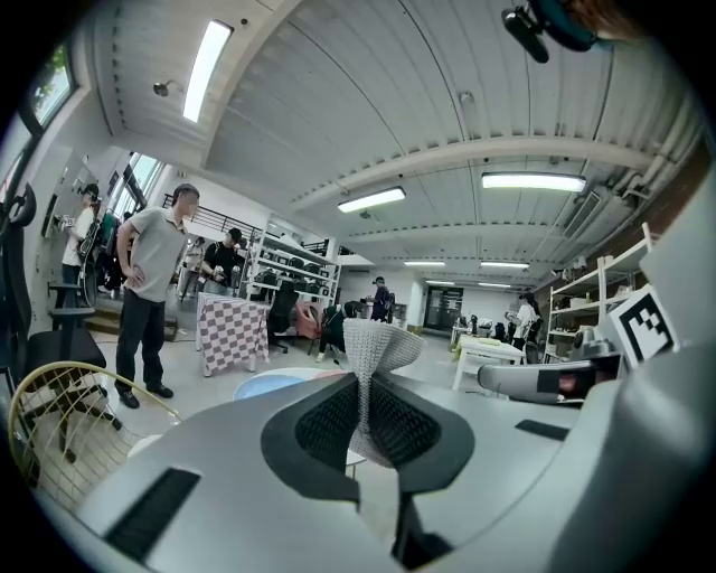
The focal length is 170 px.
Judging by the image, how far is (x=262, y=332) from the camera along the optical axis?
1.63 m

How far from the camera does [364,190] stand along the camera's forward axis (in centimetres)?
254.5

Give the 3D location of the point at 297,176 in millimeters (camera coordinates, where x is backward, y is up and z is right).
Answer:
(-2385, 1858, -1032)

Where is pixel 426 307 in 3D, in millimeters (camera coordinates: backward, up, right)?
(-6227, -687, 2558)

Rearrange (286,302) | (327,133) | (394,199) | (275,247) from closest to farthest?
(327,133) < (394,199) < (286,302) < (275,247)

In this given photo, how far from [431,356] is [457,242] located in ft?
8.93

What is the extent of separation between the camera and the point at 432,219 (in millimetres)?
2981

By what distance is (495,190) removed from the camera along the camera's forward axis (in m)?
1.78

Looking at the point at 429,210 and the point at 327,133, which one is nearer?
the point at 327,133

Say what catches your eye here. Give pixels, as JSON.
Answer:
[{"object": "cloth", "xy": [375, 349]}]

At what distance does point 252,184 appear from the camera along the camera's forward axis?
8.248 feet

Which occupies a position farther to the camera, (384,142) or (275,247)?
(275,247)

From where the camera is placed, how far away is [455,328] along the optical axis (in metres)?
4.60

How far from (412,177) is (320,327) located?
2626 mm

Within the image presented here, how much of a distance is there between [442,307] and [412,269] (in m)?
1.89

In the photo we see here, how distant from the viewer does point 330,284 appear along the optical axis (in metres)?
4.04

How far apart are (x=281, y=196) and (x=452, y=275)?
5842mm

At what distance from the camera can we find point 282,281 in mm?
2854
